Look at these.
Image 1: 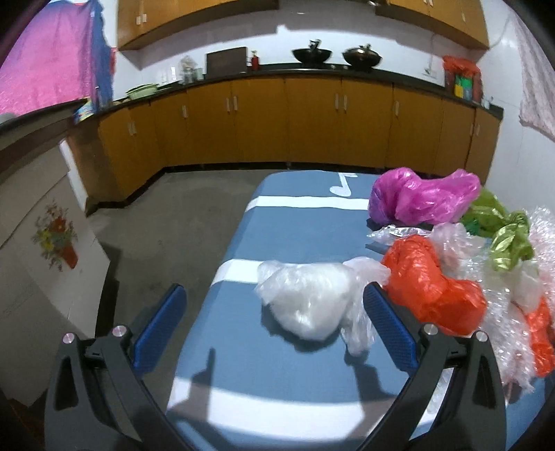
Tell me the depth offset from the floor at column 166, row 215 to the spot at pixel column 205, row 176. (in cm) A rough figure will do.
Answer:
The extra depth of the spot at pixel column 205, row 176 over the floor at column 166, row 215 is 40 cm.
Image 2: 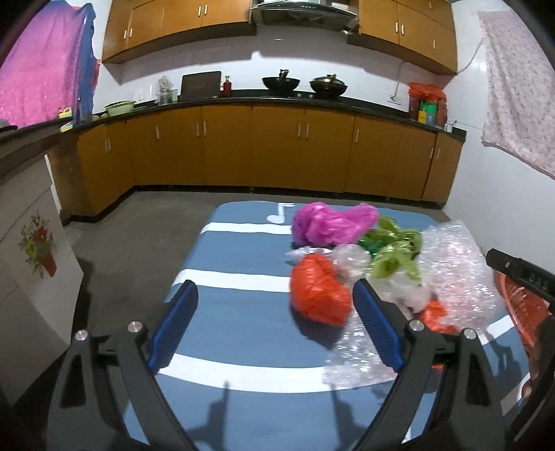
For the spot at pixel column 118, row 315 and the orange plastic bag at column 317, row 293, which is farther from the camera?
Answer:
Looking at the spot at pixel column 118, row 315 and the orange plastic bag at column 317, row 293, the one further back is the spot at pixel column 118, row 315.
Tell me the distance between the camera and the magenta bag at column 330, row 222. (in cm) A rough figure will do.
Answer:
The magenta bag at column 330, row 222 appears at a camera distance of 28 cm.
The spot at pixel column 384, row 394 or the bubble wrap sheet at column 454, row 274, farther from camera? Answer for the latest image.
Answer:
Of the spot at pixel column 384, row 394 and the bubble wrap sheet at column 454, row 274, the more distant from the viewpoint is the bubble wrap sheet at column 454, row 274.
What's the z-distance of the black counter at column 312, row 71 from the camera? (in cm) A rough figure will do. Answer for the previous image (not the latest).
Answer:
The camera is separated from the black counter at column 312, row 71 by 110 cm.
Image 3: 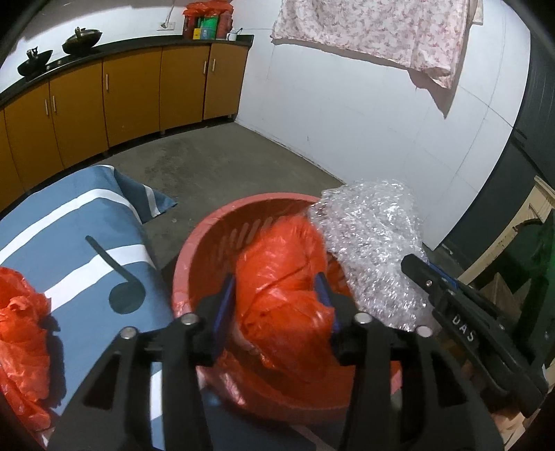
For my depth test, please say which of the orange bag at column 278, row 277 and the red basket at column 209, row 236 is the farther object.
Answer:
Out of the orange bag at column 278, row 277 and the red basket at column 209, row 236, the one further from the camera is the red basket.
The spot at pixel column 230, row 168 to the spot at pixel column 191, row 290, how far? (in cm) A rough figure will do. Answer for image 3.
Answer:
The distance from the spot at pixel column 230, row 168 to the spot at pixel column 191, row 290 is 116 cm.
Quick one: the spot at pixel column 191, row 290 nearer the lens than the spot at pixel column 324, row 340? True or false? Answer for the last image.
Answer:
False.
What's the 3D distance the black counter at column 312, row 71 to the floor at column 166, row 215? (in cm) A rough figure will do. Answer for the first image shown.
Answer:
distance from the black counter at column 312, row 71 to the floor at column 166, row 215 is roughly 133 cm
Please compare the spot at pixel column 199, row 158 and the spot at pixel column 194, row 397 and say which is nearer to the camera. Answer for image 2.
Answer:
Depth-wise, of the spot at pixel column 199, row 158 and the spot at pixel column 194, row 397, the nearer is the spot at pixel column 194, row 397.
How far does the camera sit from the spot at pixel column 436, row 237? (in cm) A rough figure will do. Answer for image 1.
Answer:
The spot at pixel column 436, row 237 sits 15 cm from the camera.
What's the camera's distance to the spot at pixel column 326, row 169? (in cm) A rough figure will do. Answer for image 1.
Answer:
The photo places the spot at pixel column 326, row 169 at a depth of 157 cm.
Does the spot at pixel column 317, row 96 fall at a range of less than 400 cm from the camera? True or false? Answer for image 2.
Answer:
True.
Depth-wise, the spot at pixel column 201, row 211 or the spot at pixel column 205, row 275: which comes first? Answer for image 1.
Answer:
Of the spot at pixel column 201, row 211 and the spot at pixel column 205, row 275, nearest the camera position is the spot at pixel column 205, row 275.
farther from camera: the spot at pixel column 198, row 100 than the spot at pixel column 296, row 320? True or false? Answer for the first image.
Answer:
True.
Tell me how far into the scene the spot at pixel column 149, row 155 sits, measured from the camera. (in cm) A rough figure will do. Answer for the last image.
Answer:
Relative to the camera, the spot at pixel column 149, row 155 sits at a depth of 119 cm.
